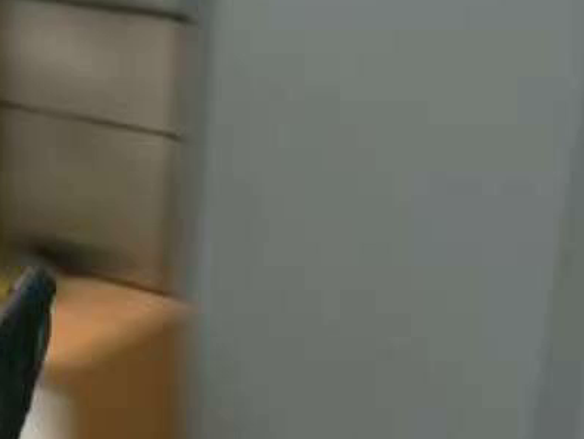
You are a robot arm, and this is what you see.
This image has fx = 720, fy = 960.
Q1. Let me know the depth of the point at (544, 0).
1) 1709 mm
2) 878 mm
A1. 2) 878 mm

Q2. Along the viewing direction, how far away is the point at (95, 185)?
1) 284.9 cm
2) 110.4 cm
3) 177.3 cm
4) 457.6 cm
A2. 2) 110.4 cm

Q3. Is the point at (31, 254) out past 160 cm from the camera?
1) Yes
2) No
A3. 2) No

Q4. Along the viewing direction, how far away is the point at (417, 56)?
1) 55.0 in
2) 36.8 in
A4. 2) 36.8 in

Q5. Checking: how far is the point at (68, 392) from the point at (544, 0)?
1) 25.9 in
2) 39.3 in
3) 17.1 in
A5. 1) 25.9 in

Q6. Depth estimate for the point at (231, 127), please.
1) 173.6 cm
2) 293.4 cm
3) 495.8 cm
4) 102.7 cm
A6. 4) 102.7 cm

